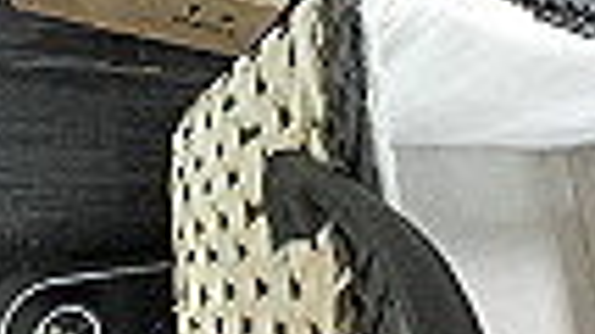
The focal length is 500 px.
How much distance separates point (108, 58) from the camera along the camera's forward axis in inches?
25.47

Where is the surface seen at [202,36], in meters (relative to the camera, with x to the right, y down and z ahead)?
(-0.112, -0.156, 0.617)

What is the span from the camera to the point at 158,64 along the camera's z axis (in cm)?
67.2

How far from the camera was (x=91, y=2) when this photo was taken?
555 millimetres

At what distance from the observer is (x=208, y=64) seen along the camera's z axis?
69.7cm

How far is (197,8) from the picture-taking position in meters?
0.563

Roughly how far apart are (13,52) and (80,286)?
1.004 feet

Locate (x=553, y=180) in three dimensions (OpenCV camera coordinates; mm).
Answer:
(231, 12, 437)

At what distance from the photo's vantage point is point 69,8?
564 millimetres

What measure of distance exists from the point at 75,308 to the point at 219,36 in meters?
0.344

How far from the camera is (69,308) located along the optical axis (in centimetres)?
46.6

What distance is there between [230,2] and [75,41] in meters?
0.216

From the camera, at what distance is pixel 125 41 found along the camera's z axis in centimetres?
64.7

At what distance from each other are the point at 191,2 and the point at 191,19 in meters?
0.033
